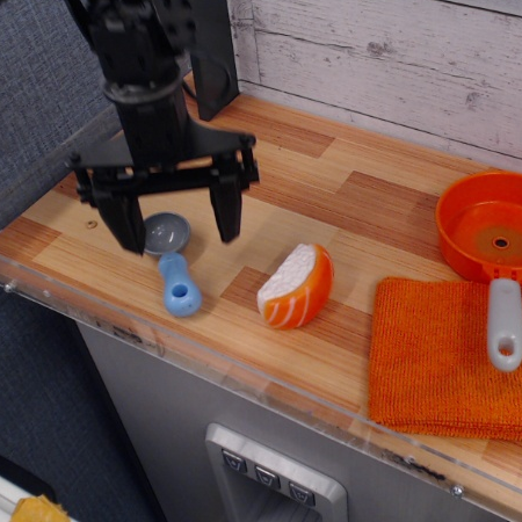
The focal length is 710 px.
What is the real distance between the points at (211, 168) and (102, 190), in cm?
6.0
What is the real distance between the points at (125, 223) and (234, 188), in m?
0.07
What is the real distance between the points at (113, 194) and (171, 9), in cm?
10.9
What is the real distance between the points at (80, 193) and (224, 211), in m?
0.08
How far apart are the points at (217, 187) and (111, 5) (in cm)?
10.7
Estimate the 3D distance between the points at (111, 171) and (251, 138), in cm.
8.0
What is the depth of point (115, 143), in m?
0.39
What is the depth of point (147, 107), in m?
0.34
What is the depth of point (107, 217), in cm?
39.7
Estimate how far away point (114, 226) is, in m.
0.40
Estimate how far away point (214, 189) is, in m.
0.39
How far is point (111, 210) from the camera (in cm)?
39.3
